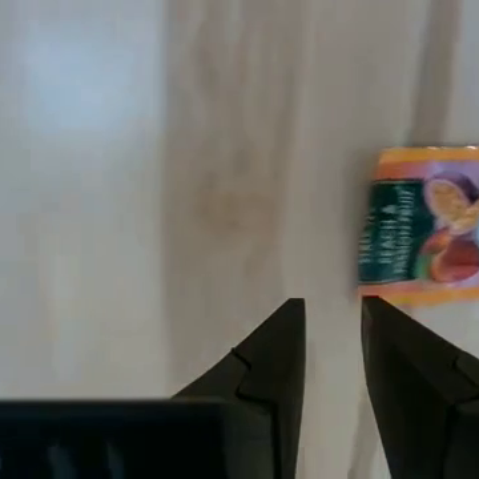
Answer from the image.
<question>Sideways adjustment for the orange peach tea sachet?</question>
<answer>Right 2.0 inches</answer>
<question>Distance of the orange peach tea sachet from the lens?</question>
<answer>7.0 inches</answer>
